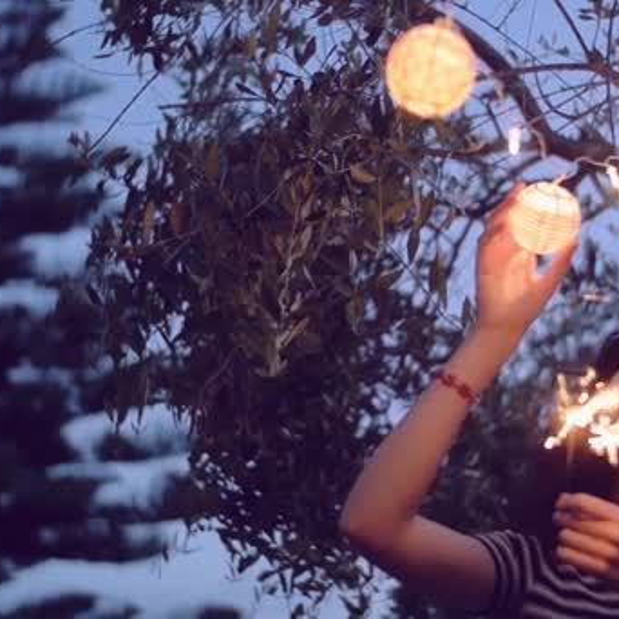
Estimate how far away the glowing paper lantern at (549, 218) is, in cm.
183.3
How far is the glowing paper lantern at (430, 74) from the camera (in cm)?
193.1
